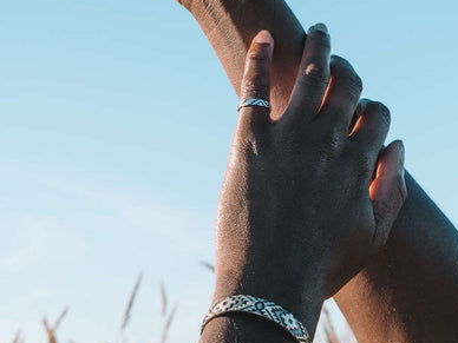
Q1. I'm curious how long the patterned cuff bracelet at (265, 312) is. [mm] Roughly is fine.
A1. 60 mm

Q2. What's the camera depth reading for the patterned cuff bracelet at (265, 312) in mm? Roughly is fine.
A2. 696 mm

